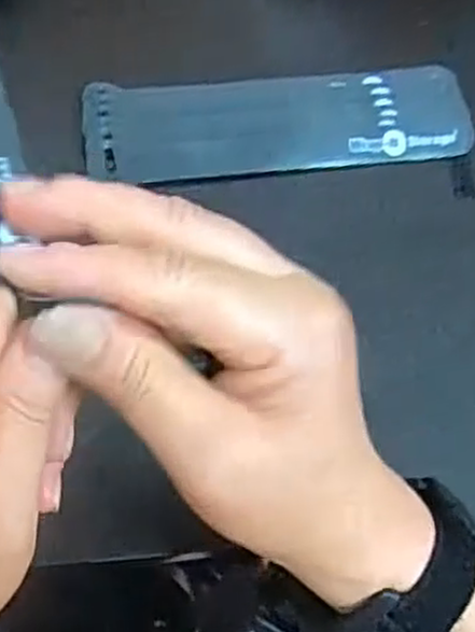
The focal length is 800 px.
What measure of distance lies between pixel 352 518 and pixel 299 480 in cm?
2.7

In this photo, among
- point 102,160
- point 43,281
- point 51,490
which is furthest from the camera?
point 102,160

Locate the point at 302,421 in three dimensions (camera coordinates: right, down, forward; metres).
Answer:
(0.018, 0.030, 0.227)

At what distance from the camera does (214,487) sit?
0.732 feet

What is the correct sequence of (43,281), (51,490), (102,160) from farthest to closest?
(102,160), (51,490), (43,281)

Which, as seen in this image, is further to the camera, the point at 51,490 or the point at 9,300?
the point at 51,490

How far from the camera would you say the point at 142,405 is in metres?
0.221

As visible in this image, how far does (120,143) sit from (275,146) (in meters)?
0.082

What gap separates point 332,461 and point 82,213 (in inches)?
3.98

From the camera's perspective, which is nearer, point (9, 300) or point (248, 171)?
point (9, 300)

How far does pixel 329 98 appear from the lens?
1.522 ft

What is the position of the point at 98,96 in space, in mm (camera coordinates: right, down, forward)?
(-74, -113, 443)

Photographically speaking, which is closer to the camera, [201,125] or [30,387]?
[30,387]

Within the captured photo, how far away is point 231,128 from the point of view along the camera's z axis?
0.454 m

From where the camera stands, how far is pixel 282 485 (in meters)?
0.227

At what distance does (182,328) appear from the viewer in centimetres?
22.1

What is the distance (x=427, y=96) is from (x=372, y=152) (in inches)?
1.87

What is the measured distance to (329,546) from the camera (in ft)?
0.794

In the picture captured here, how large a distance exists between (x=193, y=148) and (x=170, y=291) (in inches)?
9.45

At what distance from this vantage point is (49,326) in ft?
0.693

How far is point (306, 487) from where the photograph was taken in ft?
0.759

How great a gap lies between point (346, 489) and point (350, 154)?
250 mm

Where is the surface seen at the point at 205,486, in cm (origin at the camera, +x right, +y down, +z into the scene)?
(-0.9, 4.8, 22.3)
